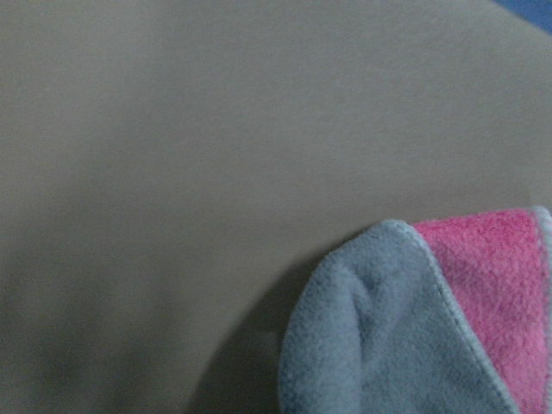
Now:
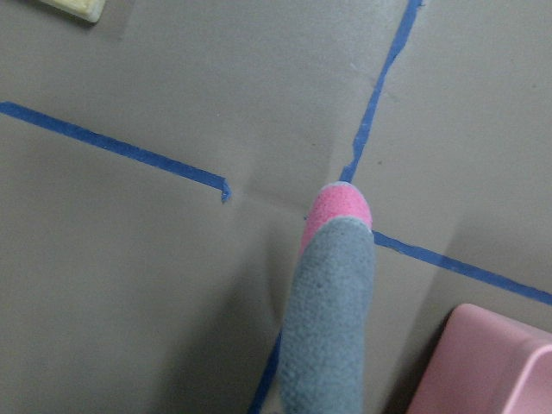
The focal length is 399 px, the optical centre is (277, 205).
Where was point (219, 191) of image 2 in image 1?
out of view
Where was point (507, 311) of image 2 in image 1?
out of view
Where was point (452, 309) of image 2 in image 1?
out of view
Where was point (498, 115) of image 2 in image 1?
out of view
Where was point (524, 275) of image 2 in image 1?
out of view
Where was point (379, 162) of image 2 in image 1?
out of view
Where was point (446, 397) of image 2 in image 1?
out of view
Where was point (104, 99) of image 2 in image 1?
out of view
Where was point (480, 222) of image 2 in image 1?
out of view
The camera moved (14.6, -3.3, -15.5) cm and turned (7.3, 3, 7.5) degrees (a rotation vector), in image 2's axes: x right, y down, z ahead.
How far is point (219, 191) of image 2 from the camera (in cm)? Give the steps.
Same point in image 1: out of view, so can't triangulate
Depth by eye ≈ 31.2 cm
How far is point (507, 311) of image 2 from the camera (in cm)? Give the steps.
Same point in image 1: out of view, so can't triangulate
Depth by eye ≈ 34.0 cm
